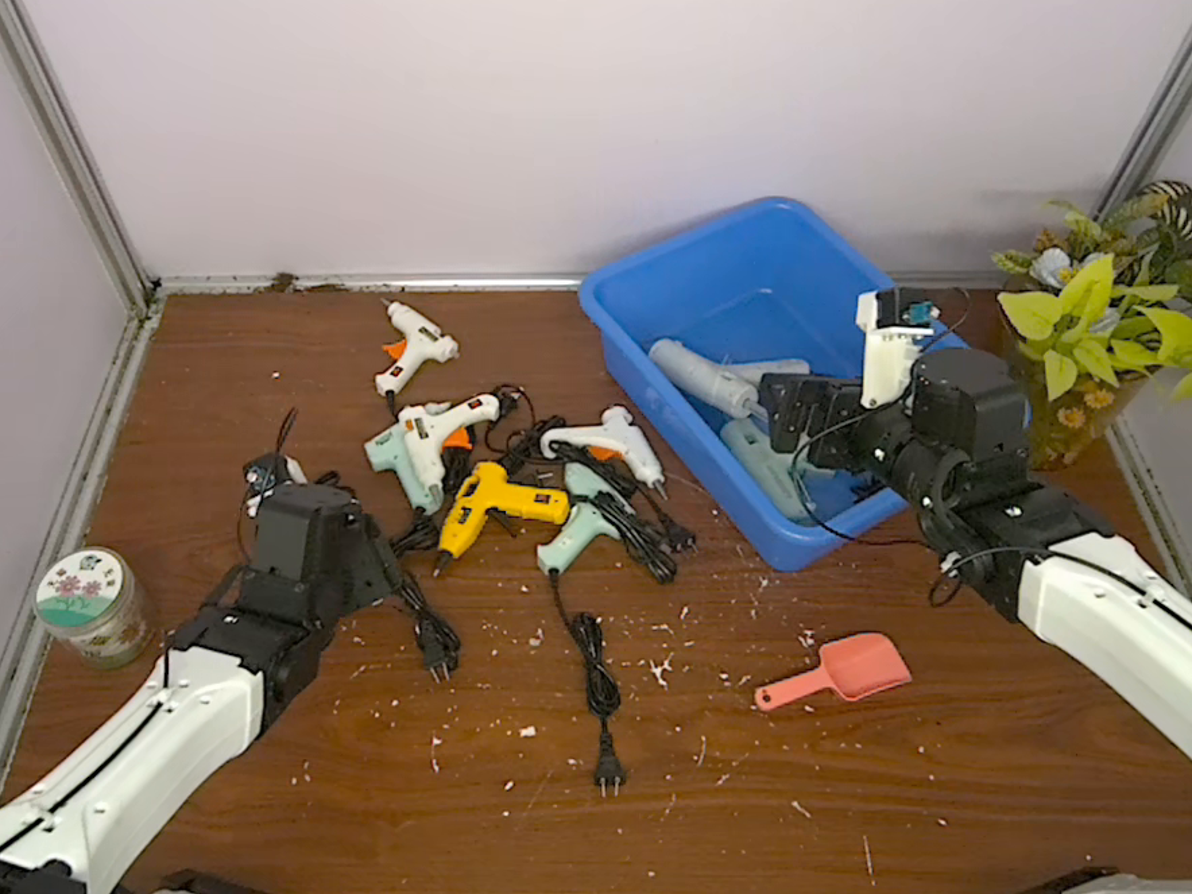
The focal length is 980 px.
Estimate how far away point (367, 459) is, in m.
1.058
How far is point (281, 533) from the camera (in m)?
0.673
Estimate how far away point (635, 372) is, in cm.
99.8
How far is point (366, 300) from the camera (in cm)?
125.8
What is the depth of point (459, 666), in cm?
91.6
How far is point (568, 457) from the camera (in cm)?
103.5
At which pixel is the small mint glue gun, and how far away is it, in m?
(588, 521), 0.995 m
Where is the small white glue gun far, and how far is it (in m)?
(422, 340), 1.173 m
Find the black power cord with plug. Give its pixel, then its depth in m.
(603, 692), 0.897 m
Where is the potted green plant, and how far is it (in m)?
(1086, 305), 0.872 m
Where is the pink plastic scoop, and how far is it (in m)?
(869, 662), 0.912 m
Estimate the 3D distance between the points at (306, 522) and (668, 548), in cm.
43.9
